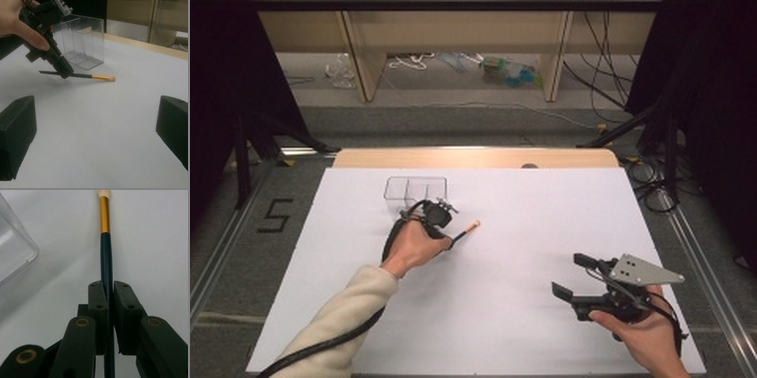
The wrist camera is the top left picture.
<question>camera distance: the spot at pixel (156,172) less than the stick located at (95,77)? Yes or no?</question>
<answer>Yes.</answer>
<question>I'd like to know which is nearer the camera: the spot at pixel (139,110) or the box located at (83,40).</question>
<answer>The spot at pixel (139,110).</answer>
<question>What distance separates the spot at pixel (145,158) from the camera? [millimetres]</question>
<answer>218 mm.</answer>
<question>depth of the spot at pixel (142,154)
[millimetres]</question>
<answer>223 mm.</answer>
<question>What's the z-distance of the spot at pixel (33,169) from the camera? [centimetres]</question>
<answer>21 cm.</answer>
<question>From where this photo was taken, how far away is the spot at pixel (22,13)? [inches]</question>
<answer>10 in.</answer>
